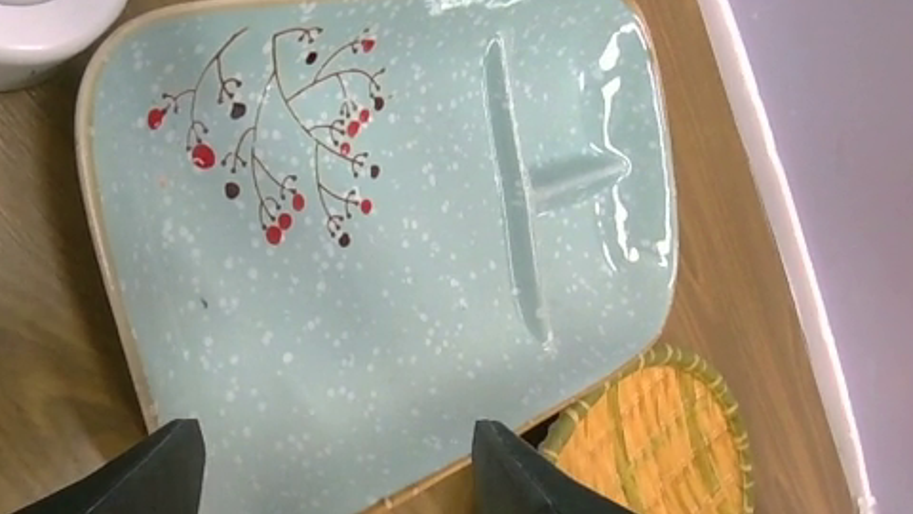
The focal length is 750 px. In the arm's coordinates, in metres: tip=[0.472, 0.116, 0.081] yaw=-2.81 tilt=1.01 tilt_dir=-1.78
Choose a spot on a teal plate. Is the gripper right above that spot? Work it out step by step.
Teal plate: at (381, 206)
Where the gripper would land: (222, 414)
Gap right in the image ≈ 0.052 m
Gap up in the image ≈ 0.056 m
Image right, in the arm's axes = (cos(yaw), sin(yaw)) = (cos(-2.81), sin(-2.81)) = (-0.946, -0.326)
Image up, in the arm's axes = (-sin(yaw), cos(yaw)) = (0.326, -0.946)
Move = gap right × image right + gap up × image up = 0.052 × (-0.946, -0.326) + 0.056 × (0.326, -0.946) = (-0.031, -0.070) m
Target = tip + move = (0.472, 0.116) + (-0.031, -0.070) = (0.441, 0.046) m
Length of the move = √((-0.031)² + (-0.070)²) = 0.077 m
Lined up (within 0.02 m)? 0.077 ≥ 0.02, so no
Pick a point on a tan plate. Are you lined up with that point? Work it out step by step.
Tan plate: at (659, 442)
Where the gripper would land: (222, 414)
Gap right in the image ≈ 0.208 m
Gap up in the image ≈ -0.032 m
Image right, in the arm's axes = (cos(yaw), sin(yaw)) = (cos(-2.81), sin(-2.81)) = (-0.946, -0.326)
Image up, in the arm's axes = (-sin(yaw), cos(yaw)) = (0.326, -0.946)
Move = gap right × image right + gap up × image up = 0.208 × (-0.946, -0.326) + (-0.032) × (0.326, -0.946) = (-0.207, -0.038) m
Target = tip + move = (0.472, 0.116) + (-0.207, -0.038) = (0.265, 0.078) m
Length of the move = √((-0.207)² + (-0.038)²) = 0.210 m
Lined up (within 0.02 m)? 0.210 ≥ 0.02, so no
